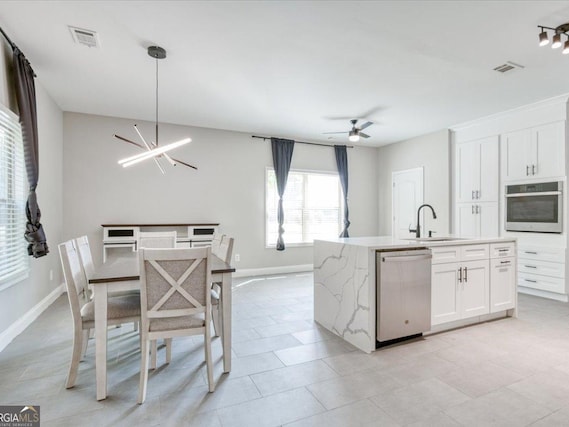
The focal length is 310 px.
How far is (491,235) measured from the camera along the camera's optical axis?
5053 millimetres

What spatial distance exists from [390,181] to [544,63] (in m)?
4.03

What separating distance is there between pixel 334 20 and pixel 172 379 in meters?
3.12

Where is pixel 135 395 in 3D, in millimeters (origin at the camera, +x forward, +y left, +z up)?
(2161, 1002, -1229)

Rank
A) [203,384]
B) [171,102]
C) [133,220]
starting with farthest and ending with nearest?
1. [133,220]
2. [171,102]
3. [203,384]

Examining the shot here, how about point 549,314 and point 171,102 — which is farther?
point 171,102

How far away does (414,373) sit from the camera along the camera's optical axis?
238cm

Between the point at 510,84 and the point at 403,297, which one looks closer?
the point at 403,297

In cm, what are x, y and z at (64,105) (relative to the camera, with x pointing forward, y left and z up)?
(480, 326, 160)

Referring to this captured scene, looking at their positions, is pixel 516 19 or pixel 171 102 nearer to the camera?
pixel 516 19

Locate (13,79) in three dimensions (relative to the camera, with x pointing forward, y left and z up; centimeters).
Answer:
(317, 264, 131)

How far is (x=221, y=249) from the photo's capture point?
10.8ft

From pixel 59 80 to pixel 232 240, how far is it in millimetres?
3070

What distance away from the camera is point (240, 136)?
6.17m

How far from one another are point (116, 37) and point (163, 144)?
9.00 feet

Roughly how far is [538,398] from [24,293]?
15.5ft

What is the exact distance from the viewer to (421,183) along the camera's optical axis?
251 inches

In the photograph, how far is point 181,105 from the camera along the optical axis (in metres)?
4.71

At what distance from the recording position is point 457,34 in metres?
2.77

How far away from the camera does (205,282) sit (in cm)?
219

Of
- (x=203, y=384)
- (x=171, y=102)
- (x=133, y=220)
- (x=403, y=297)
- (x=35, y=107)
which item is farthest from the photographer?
(x=133, y=220)

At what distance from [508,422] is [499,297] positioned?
2.02m

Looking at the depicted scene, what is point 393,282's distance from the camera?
2802mm
